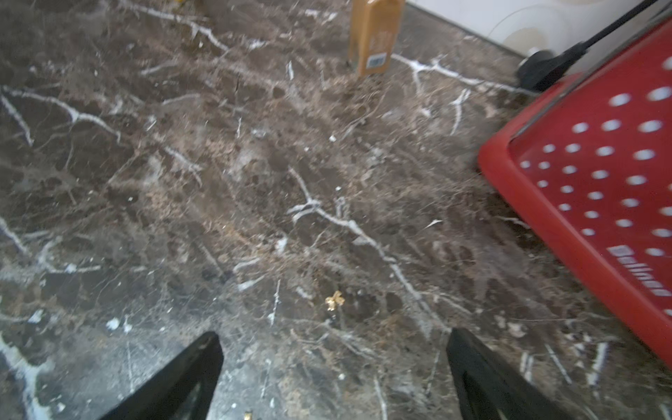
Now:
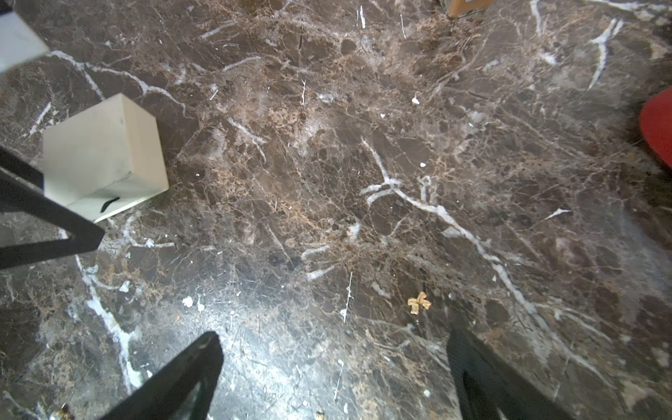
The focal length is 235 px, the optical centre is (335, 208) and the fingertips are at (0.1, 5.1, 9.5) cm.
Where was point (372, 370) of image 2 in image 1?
[296, 364]
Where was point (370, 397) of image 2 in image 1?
[294, 388]
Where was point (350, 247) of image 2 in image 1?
[278, 258]
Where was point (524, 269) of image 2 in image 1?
[413, 266]
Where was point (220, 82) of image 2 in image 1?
[159, 114]
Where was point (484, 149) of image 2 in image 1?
[383, 177]
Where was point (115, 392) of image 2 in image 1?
out of view
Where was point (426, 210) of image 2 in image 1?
[341, 224]
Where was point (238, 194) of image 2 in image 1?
[173, 216]
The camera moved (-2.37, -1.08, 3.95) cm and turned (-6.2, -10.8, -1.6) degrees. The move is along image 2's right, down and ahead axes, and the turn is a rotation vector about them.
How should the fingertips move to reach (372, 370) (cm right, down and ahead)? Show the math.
Match in image 1: (296, 364)
Lens distortion: small
With the camera's turn undone = (296, 364) rotated by (6.2, 10.8, 1.6) degrees = (338, 327)
Shift in y = 327 - 370 = -43 px
Pixels from centre = 327 - 208 = 119 px
Depth = (focal length * move down - pixels from centre * move ahead) / shift = (235 * (-1.08) - 119 * 3.95) / (-43) = (-253.8 - 470.05) / (-43) = -723.85 / (-43) = 16.8 cm
Right of the camera ~ 2.7 cm
Down from the camera ~ 10.8 cm
From the fingertips = (right, down, depth) - fingertips = (2.7, 10.8, 16.8) - (0.1, 5.1, 9.5) = (2.6, 5.7, 7.3) cm
Would closing now pinch that exact spot? no
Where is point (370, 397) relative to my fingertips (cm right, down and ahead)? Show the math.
Match in image 1: (294, 388)
Lens distortion: small
With the camera's turn undone = (294, 388) rotated by (6.2, 10.8, 1.6) degrees = (336, 348)
Shift in y = 348 - 397 = -49 px
Pixels from centre = 348 - 208 = 140 px
Depth = (focal length * move down - pixels from centre * move ahead) / shift = (235 * (-1.08) - 140 * 3.95) / (-49) = (-253.8 - 553) / (-49) = -806.8 / (-49) = 16.5 cm
Right of the camera ~ 2.5 cm
Down from the camera ~ 12.4 cm
From the fingertips = (right, down, depth) - fingertips = (2.5, 12.4, 16.5) - (0.1, 5.1, 9.5) = (2.4, 7.3, 7.0) cm
Would closing now pinch that exact spot? no
